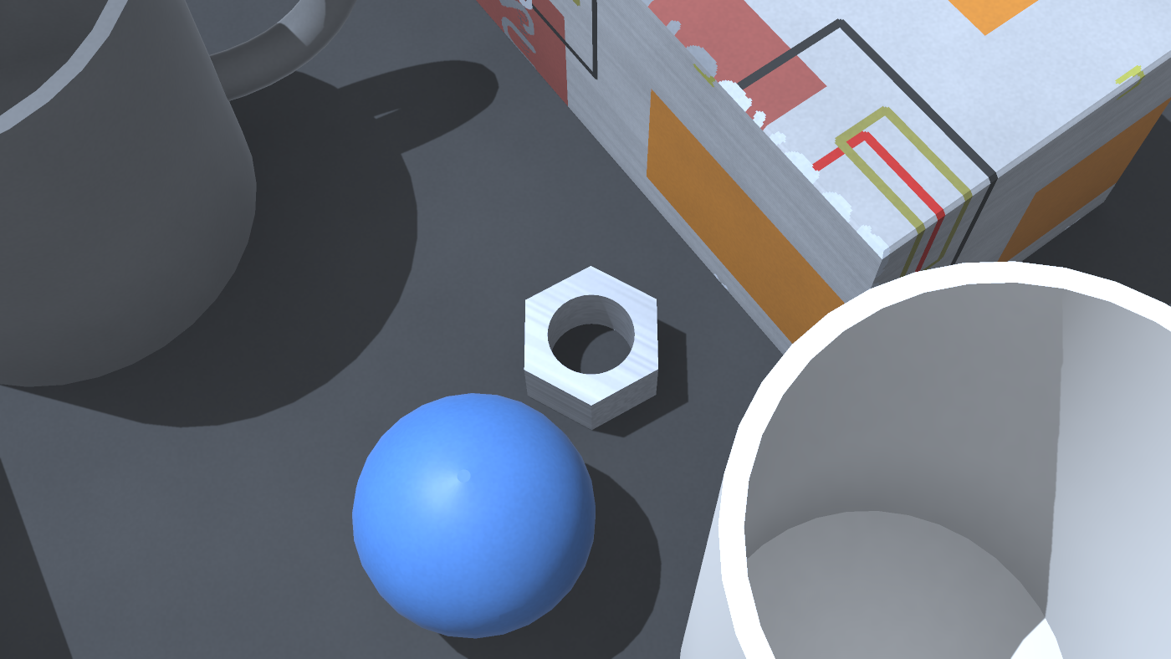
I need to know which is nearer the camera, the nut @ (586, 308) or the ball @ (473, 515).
the ball
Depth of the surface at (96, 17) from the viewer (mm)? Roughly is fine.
298 mm
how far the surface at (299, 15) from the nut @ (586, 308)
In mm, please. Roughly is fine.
83 mm
